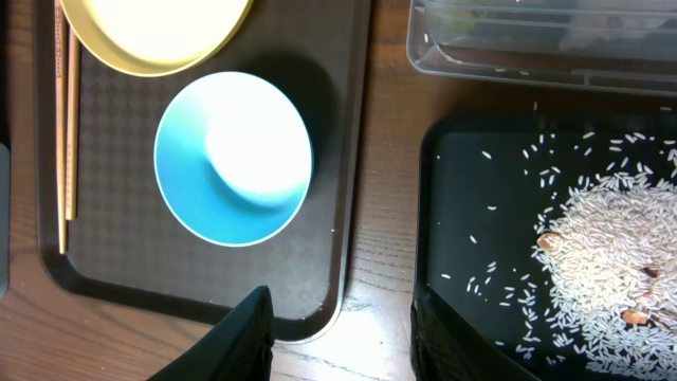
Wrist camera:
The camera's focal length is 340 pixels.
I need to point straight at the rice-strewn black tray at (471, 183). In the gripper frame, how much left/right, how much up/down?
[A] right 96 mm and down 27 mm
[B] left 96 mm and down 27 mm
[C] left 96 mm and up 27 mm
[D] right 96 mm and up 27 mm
[A]
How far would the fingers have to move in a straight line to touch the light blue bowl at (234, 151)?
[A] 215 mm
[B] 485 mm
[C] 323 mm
[A]
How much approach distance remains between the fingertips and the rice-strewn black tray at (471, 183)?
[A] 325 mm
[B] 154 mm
[B]
